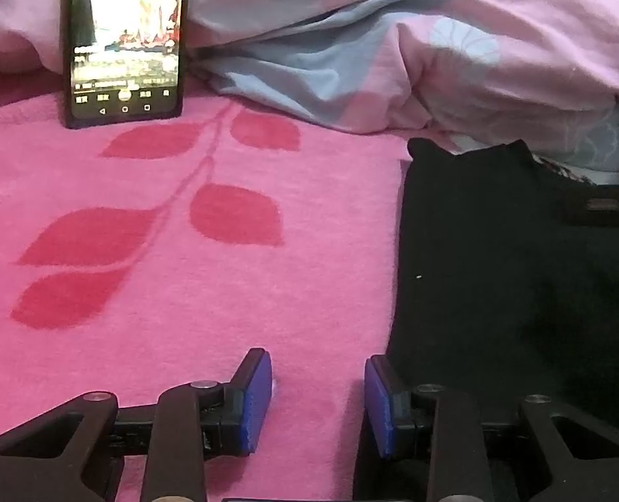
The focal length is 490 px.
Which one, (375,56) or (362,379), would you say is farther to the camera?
(375,56)

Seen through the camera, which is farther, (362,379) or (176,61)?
(176,61)

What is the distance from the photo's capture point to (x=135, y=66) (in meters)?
0.257

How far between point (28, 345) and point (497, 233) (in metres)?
0.215

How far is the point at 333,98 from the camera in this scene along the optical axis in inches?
11.73

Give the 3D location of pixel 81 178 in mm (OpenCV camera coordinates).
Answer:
(-109, -35, 212)

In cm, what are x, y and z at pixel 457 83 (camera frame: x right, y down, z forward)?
(9.6, -10.9, 29.3)

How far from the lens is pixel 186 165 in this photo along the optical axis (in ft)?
0.786

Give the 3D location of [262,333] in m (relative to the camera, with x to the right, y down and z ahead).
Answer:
(-0.016, 0.029, 0.167)

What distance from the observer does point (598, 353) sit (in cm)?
18.1

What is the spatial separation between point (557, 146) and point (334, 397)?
29.3cm

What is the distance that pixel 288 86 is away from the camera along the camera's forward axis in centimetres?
30.1

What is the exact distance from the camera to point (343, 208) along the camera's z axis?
0.242 meters

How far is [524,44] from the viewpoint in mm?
275

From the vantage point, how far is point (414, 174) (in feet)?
0.871

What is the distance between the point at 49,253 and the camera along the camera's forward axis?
0.169 m

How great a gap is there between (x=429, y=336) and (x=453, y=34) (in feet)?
0.666

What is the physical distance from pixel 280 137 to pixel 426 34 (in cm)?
11.3

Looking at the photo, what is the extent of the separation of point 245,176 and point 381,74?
114 millimetres

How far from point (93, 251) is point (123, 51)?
0.452 ft

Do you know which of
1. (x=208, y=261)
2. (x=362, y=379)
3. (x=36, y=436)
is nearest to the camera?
(x=36, y=436)

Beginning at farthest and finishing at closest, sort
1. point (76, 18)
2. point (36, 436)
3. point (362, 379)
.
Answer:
1. point (76, 18)
2. point (362, 379)
3. point (36, 436)

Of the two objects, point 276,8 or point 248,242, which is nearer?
point 248,242
